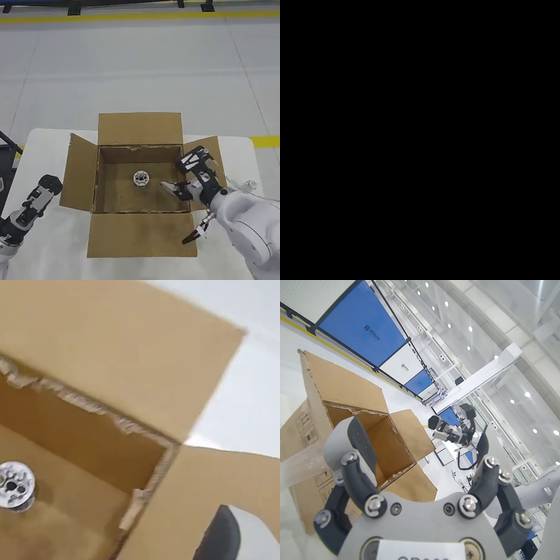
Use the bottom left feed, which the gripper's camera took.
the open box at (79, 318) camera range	32.6 cm
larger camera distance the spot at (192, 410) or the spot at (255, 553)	the spot at (192, 410)
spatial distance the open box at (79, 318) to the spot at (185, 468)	18.3 cm
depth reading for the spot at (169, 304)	33.6 cm
